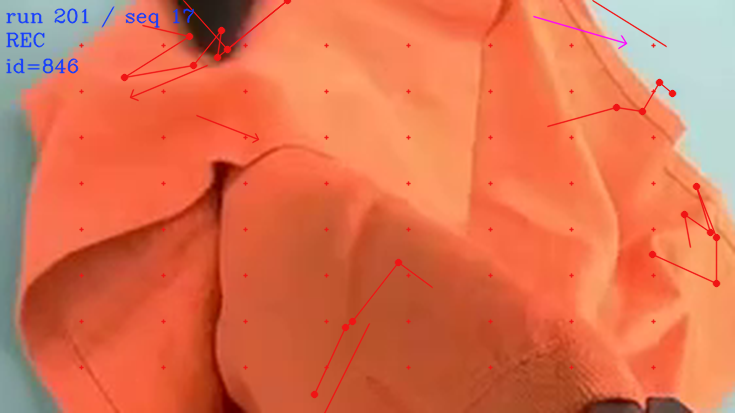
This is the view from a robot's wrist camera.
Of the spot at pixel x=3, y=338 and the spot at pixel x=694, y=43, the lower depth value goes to the spot at pixel x=3, y=338.
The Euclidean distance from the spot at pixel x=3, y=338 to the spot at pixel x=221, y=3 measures 148 mm.
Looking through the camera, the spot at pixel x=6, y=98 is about 304 mm away.
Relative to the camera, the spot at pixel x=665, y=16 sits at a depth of 436 mm.
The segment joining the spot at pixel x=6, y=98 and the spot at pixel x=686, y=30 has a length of 318 mm.
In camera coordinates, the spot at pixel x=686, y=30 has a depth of 441 mm.
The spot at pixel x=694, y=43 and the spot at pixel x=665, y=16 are 23 mm apart.
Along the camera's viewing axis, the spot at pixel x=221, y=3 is 192 mm out.
